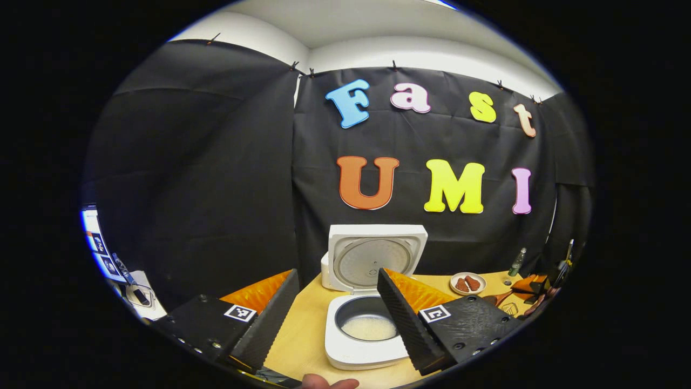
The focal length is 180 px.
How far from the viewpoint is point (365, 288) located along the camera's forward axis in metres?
0.403

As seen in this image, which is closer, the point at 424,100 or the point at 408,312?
the point at 408,312

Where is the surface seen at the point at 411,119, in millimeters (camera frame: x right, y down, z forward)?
(331, -434, 740)

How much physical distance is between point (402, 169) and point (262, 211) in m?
0.689

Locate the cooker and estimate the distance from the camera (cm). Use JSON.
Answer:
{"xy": [367, 324], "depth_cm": 35.3}

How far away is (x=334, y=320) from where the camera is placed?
29.6 cm

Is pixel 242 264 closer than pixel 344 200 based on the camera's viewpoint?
Yes

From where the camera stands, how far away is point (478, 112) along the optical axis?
607 millimetres

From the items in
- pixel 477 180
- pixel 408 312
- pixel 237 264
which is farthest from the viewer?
pixel 477 180

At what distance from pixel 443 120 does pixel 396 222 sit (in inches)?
25.46

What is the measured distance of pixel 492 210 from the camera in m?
0.638

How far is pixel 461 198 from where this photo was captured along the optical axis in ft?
2.320

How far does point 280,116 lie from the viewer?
0.749 metres

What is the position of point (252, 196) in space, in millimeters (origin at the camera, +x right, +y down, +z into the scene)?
(-397, 5, 669)

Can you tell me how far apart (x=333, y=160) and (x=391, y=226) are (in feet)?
1.999

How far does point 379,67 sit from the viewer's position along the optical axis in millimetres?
727

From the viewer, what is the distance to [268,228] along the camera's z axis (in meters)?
0.738

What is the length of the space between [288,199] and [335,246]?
1.890 ft
